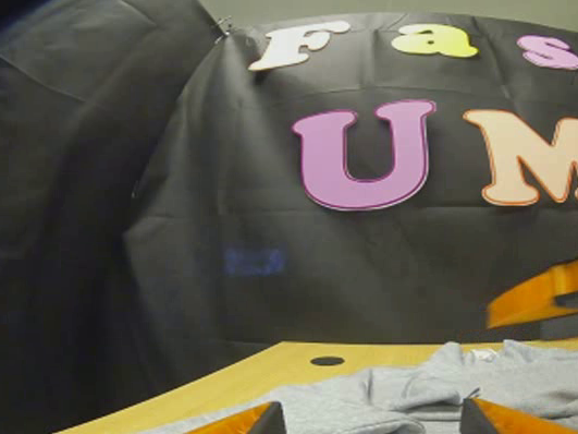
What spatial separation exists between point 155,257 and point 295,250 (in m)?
0.333

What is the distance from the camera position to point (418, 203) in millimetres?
624

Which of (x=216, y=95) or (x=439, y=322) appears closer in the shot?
(x=439, y=322)

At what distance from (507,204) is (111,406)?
3.246ft

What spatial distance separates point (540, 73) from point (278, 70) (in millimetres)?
641

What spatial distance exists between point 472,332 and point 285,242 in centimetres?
42.1

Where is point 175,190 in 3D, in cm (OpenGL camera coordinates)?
(-26.6, 7.7, -78.5)

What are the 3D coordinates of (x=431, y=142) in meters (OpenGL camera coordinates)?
(0.273, 0.178, -0.641)

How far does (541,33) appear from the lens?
657mm

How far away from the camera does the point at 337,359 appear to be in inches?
20.11

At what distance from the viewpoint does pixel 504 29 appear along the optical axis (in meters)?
0.689

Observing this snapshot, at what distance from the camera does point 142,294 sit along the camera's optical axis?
0.749 metres

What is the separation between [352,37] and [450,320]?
0.795m

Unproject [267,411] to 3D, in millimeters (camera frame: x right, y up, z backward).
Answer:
(-13, -85, -118)

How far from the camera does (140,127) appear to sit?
2.522ft

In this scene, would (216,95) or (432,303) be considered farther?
(216,95)

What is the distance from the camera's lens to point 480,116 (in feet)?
2.017

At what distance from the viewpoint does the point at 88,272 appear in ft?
2.137

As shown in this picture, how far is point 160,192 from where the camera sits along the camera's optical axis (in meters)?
0.795

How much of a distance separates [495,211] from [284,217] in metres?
0.418
